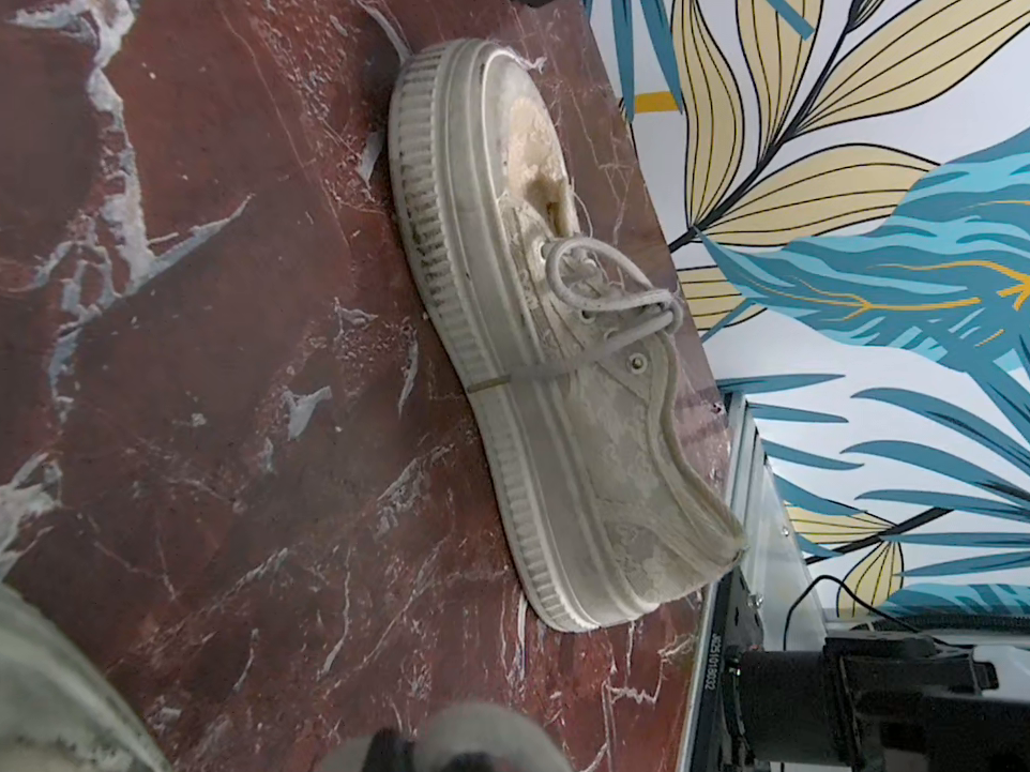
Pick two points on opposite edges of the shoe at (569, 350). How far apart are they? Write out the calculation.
Actual span ≈ 23.5 cm
Opposite edges: (459, 40), (659, 604)
Apparent span = √((659 − 459)² + (604 − 40)²) = 598 px
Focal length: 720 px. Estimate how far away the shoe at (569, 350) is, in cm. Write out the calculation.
Depth = focal length × actual span ÷ apparent span = 720 × 23.5 ÷ 598 = 28.3 cm
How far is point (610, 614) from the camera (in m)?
0.313
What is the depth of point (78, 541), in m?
0.169
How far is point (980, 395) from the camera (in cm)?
63.2
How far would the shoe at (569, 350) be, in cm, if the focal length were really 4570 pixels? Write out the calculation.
Depth = focal length × actual span ÷ apparent span = 4570 × 23.5 ÷ 598 = 179.6 cm
